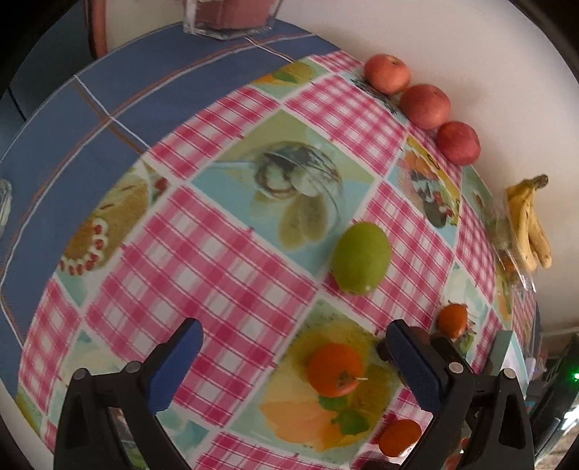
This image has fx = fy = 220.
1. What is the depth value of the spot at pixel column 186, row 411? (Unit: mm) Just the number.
105
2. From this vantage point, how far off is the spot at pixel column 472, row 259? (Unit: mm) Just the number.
216
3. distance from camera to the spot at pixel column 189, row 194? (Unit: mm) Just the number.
138
